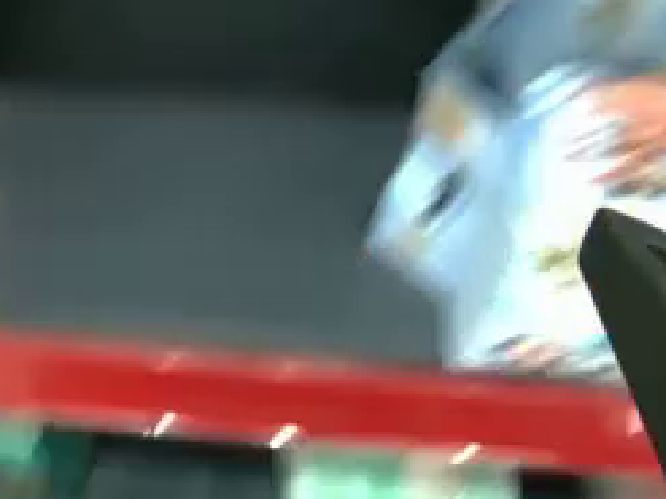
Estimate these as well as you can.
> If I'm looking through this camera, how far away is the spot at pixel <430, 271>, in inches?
15.0 inches
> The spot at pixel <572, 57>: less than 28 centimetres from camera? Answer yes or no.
no
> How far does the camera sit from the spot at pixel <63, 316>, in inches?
13.8 inches
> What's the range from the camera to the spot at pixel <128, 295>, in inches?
14.2 inches
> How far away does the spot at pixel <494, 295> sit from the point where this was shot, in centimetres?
33.4 centimetres
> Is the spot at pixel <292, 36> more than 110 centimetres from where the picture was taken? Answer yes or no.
no
